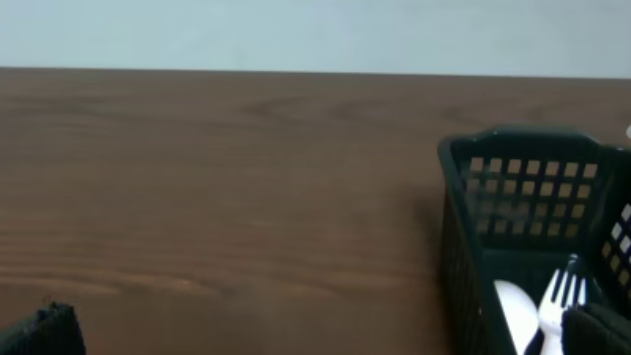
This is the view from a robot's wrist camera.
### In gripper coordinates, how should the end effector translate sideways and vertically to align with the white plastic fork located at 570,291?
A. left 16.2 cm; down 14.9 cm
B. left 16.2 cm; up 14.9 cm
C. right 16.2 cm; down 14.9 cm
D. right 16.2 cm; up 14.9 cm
C.

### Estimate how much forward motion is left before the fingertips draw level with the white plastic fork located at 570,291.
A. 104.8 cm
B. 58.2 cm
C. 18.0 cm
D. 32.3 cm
C.

